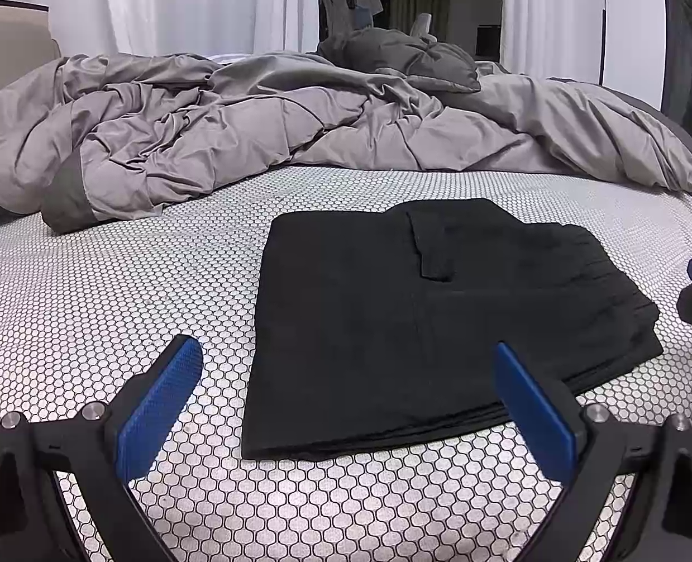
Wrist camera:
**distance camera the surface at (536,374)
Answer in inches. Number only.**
3.3

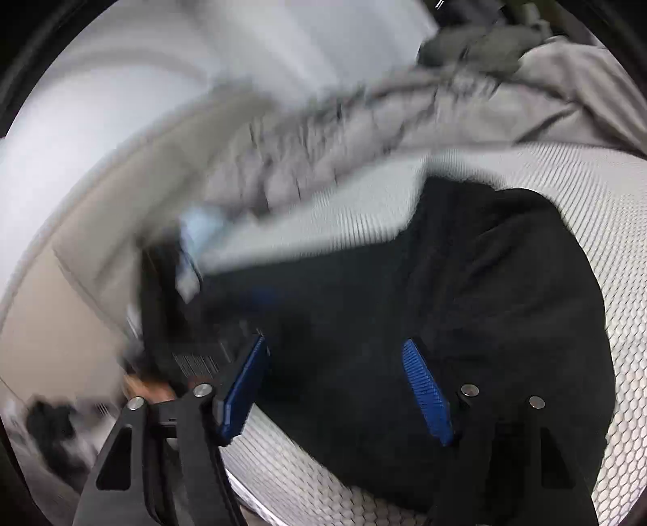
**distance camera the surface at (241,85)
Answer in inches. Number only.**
54.8

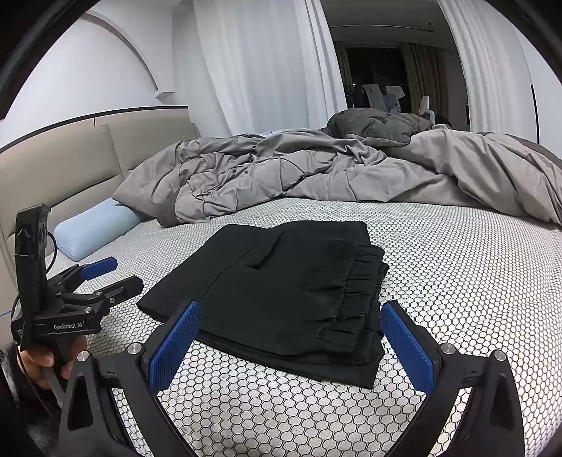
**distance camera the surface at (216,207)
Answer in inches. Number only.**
26.1

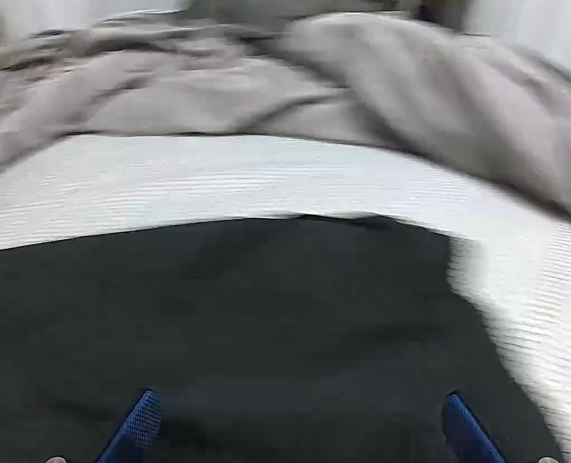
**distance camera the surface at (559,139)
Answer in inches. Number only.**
12.9

